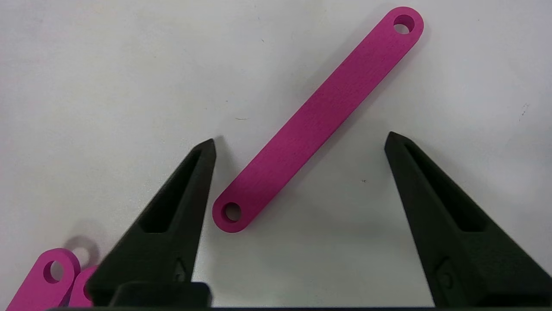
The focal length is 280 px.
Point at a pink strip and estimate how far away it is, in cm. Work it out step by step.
Position in the image: (384, 46)
Edges: (302, 105), (332, 132)
Apparent span = √((332 − 302)² + (132 − 105)²) = 40 px
Physical span ≈ 1.7 cm
Distance = focal length × physical span / apparent span = 280 × 1.7 / 40 = 11.9 cm
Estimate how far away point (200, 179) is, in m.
0.104
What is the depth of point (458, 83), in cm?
12.5
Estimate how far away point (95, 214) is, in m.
0.133
